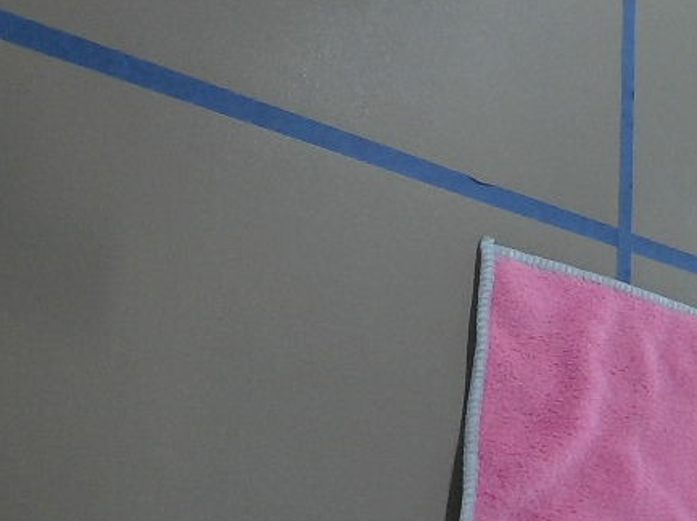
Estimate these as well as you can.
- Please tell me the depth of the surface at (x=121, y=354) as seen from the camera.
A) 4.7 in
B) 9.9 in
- B
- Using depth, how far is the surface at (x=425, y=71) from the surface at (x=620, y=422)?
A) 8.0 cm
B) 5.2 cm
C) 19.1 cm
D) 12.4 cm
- C
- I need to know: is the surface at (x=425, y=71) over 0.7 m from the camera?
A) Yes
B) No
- B
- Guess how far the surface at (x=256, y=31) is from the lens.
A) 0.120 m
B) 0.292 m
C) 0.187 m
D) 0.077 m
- B
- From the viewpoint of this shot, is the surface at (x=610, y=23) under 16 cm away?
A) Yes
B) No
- B
